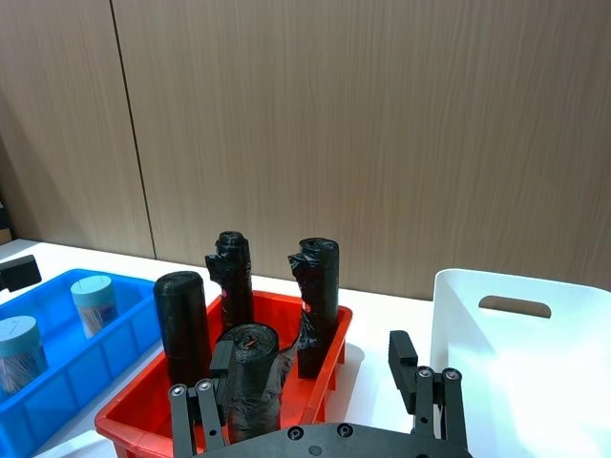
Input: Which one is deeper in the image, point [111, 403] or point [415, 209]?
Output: Point [415, 209]
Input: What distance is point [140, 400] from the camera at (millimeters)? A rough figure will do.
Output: Around 356 millimeters
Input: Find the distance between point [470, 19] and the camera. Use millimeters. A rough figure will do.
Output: Around 466 millimeters
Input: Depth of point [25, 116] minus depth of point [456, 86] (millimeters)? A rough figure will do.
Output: Around 244 millimeters
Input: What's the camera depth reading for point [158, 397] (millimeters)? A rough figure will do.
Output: Around 381 millimeters
